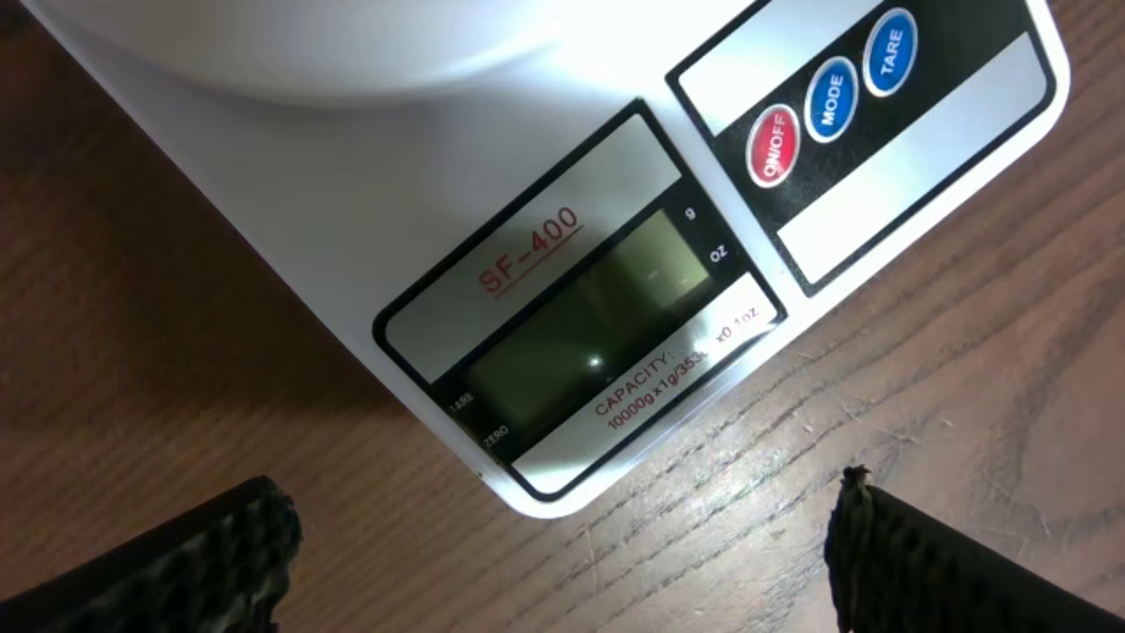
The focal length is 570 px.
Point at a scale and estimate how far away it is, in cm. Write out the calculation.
Location: (565, 234)
Edge pixels: (549, 43), (549, 516)
Size in pixels = 516 - 43 = 473 px
Real size: about 9.5 cm
Depth = focal length * real size / size in pixels = 570 * 9.5 / 473 = 11.4 cm
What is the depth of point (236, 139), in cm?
10.0
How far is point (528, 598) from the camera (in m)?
0.15
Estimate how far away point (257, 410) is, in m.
0.13
